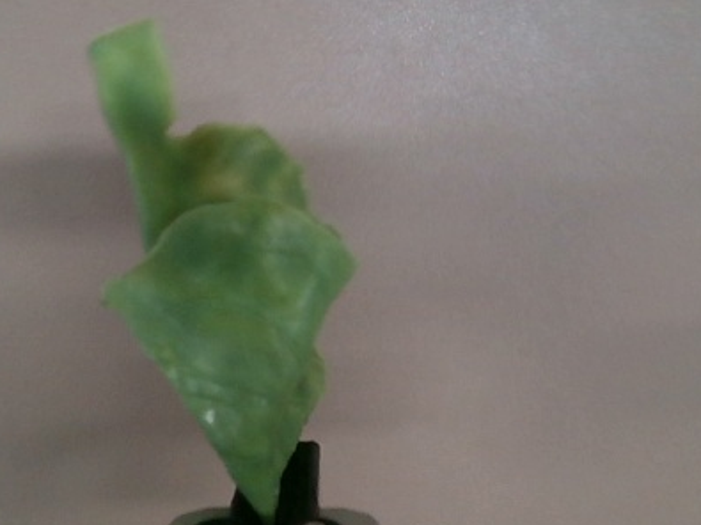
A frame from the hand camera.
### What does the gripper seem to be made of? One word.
plastic

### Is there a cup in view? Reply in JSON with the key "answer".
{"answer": "no"}

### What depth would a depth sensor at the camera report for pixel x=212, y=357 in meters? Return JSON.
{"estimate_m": 0.164}

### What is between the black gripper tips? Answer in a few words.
a green leaf

